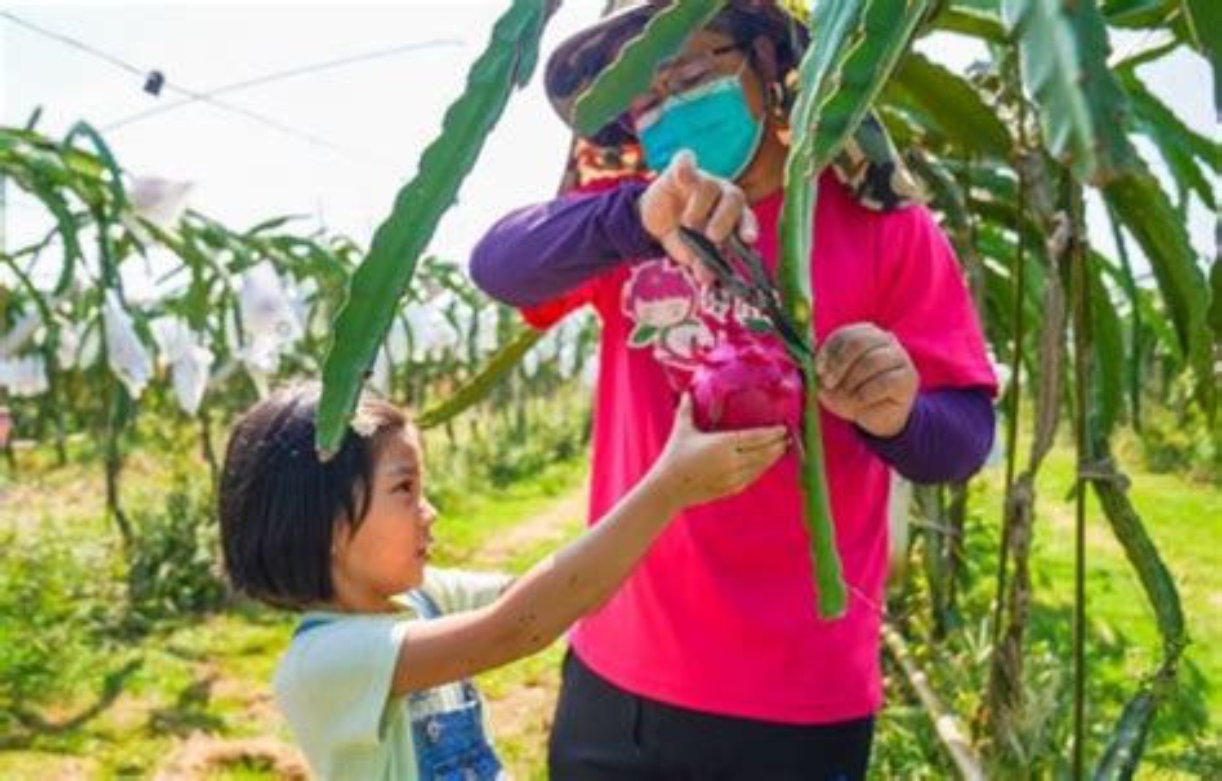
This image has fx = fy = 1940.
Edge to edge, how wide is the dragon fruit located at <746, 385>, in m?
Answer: about 0.10 meters
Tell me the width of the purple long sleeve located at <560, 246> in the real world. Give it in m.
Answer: about 0.11 meters
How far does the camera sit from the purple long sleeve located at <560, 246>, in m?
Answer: about 2.36 meters
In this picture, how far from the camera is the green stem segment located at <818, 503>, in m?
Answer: about 1.84 meters
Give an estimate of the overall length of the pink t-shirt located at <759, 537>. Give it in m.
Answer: about 0.68 meters
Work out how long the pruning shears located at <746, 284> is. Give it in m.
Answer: about 0.17 meters
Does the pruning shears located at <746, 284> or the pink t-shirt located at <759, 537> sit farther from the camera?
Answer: the pink t-shirt
